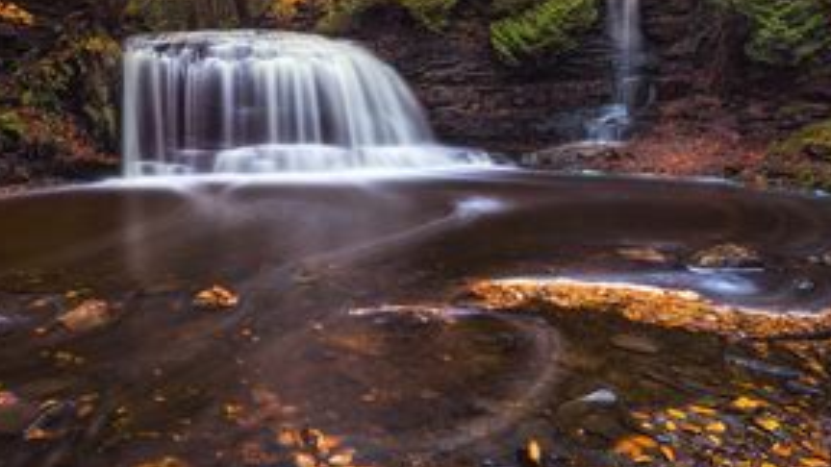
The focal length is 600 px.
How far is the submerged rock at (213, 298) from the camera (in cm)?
455.9
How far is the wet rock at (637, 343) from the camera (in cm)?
357.9
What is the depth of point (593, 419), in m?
2.740
